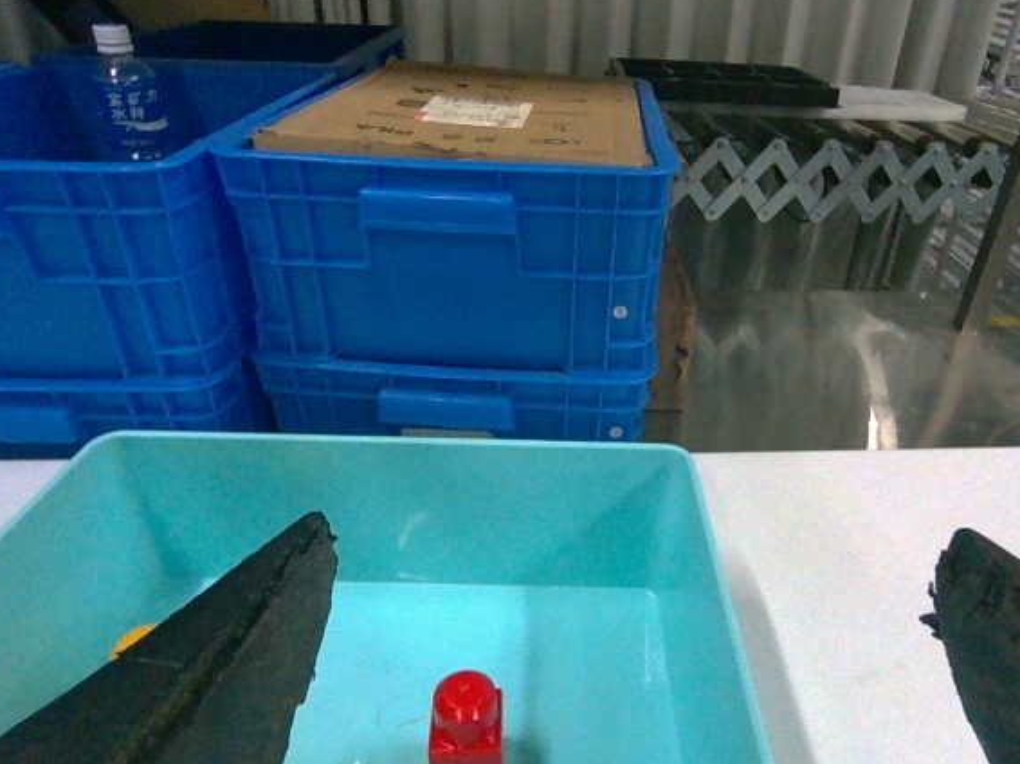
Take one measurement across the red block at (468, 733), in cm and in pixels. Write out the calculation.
True size ≈ 3.0 cm
Opposite edges: (429, 733), (501, 733)
Apparent size = 501 - 429 = 72 px
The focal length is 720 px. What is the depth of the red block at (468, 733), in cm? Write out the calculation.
Depth = focal length * true size / apparent size = 720 * 3.0 / 72 = 30.0 cm
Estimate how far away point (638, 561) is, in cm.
41.4
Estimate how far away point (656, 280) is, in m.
0.534
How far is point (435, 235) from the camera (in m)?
0.501
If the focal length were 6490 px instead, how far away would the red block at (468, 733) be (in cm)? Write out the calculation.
Depth = focal length * true size / apparent size = 6490 * 3.0 / 72 = 270.4 cm
